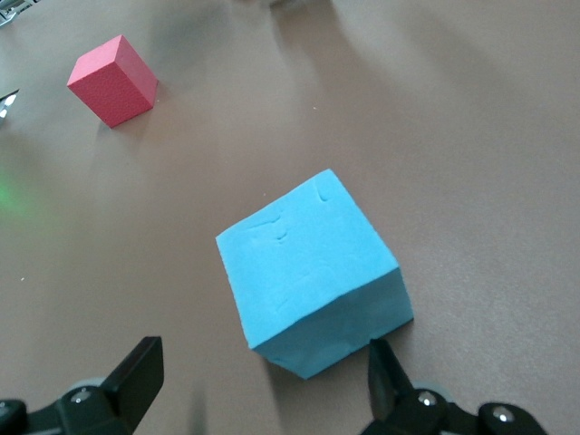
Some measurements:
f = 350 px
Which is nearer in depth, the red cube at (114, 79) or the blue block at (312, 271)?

The blue block.

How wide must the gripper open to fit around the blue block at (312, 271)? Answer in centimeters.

6.2 centimeters.

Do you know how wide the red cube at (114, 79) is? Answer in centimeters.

8.1 centimeters.

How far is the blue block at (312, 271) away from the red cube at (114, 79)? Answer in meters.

0.330 meters.

